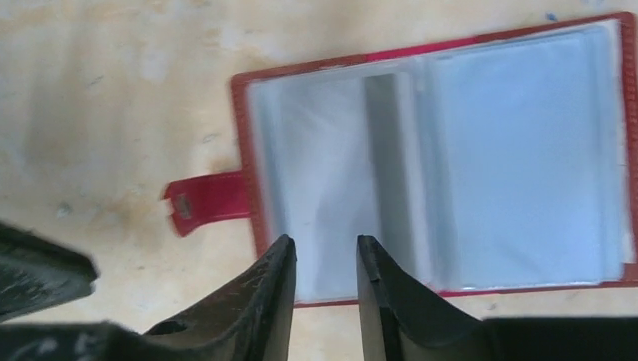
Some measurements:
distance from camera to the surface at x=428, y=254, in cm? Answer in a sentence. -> The distance from the camera to the surface at x=428, y=254 is 17.8 centimetres.
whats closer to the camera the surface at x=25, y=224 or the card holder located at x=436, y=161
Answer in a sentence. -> Between the surface at x=25, y=224 and the card holder located at x=436, y=161, the one more in the foreground is the card holder located at x=436, y=161.
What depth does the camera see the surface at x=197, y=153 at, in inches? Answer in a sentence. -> The surface at x=197, y=153 lies at roughly 7.8 inches from the camera.
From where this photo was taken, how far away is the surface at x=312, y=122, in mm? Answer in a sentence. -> From the viewpoint of this photo, the surface at x=312, y=122 is 178 millimetres away.
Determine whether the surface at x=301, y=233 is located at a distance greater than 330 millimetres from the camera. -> No
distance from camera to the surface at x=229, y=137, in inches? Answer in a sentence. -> The camera is separated from the surface at x=229, y=137 by 7.6 inches.
